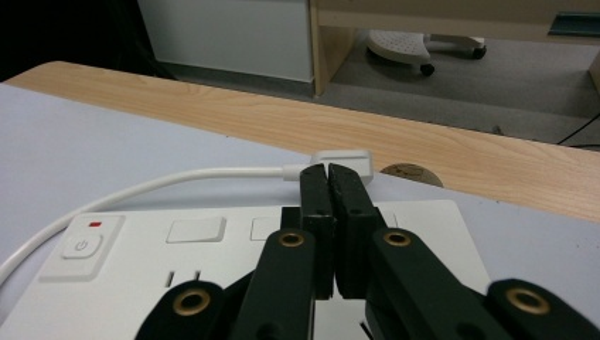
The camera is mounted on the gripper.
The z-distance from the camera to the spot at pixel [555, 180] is 0.2 m.
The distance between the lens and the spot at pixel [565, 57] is 1.6 m.
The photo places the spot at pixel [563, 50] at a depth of 1.7 m.
